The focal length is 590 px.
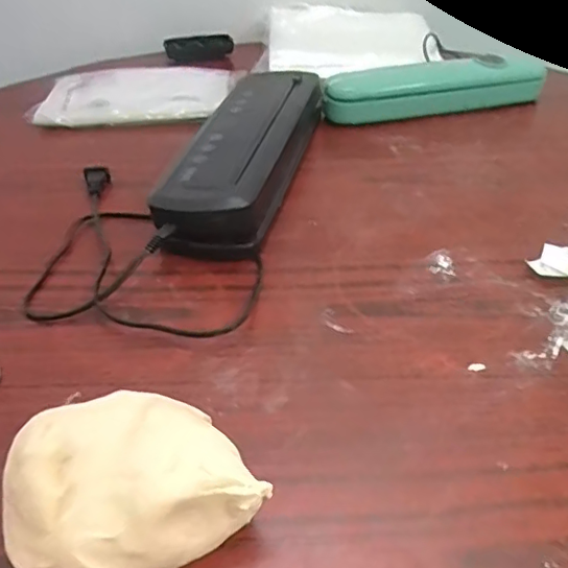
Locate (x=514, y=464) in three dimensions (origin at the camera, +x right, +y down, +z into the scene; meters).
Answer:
(0.154, 0.121, 0.395)

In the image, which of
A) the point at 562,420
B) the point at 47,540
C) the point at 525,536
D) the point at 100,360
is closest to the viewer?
the point at 47,540

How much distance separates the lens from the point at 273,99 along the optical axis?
682mm

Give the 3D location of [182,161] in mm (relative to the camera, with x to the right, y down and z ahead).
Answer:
(-100, -121, 582)

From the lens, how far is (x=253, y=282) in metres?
0.534

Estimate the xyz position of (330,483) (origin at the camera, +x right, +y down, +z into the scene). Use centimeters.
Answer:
(3.1, 13.2, 38.8)

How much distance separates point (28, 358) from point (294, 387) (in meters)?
0.218

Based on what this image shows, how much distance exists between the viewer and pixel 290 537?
14.10 inches

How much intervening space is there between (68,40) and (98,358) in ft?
2.516

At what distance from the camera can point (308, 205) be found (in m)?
0.629

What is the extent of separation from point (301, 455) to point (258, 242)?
0.229m

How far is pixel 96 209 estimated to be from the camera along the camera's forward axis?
0.613 meters

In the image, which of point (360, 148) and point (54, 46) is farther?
point (54, 46)

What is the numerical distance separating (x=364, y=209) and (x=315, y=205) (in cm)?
5.2

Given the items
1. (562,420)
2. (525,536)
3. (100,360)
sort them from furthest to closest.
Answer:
(100,360), (562,420), (525,536)

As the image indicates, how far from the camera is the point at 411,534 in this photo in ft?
1.191

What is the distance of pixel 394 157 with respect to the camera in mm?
700

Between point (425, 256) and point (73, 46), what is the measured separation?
0.799 meters

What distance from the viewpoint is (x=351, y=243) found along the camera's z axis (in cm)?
57.8

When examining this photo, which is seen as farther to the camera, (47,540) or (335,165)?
(335,165)

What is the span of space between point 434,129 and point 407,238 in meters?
0.243

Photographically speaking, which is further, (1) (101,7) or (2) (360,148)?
(1) (101,7)

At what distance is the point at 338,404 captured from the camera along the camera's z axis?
17.12 inches
